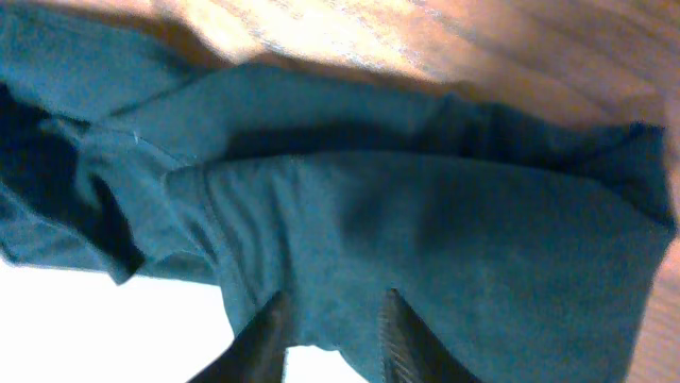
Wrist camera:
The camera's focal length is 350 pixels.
### Before grasping the garment @ (260, 180), what lateral and vertical alignment move is needed in centimeters?
Translate 3.2 cm to the left and 1.5 cm up.

### How far does the TCP still need to travel forward to reach the level of the garment @ (260, 180) in centimeters?
Around 6.0 cm to go.

